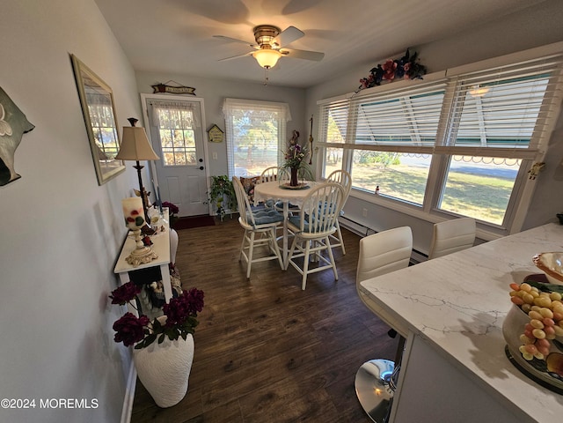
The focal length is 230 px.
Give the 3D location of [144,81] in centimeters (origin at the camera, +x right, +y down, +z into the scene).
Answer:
(-212, -202, 356)

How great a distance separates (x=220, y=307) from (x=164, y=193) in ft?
9.27

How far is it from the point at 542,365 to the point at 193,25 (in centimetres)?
285

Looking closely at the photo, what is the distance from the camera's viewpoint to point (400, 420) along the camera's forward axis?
0.85m

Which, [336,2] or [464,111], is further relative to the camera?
[464,111]

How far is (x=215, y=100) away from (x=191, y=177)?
4.60 feet

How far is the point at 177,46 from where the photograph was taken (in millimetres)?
2512

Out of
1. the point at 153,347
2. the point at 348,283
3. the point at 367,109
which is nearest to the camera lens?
the point at 153,347

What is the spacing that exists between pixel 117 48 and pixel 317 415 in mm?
3529

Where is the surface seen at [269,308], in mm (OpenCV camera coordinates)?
(-105, 857, 2021)

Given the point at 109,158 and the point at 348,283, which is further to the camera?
the point at 348,283

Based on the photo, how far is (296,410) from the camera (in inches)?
50.2

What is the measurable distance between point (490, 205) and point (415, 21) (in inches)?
67.9

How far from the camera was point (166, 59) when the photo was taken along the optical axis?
2963 millimetres

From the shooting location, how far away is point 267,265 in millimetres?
2713

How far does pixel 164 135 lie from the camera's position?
3.87 metres

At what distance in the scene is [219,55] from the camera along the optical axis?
2771mm

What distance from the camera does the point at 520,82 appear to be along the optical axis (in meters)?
1.79

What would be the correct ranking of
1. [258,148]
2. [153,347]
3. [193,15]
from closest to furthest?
[153,347] < [193,15] < [258,148]

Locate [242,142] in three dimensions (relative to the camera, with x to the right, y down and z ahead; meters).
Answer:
(-0.74, -1.30, 4.32)

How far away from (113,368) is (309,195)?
1670mm

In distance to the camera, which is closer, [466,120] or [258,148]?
[466,120]

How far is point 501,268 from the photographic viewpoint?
1.08 metres
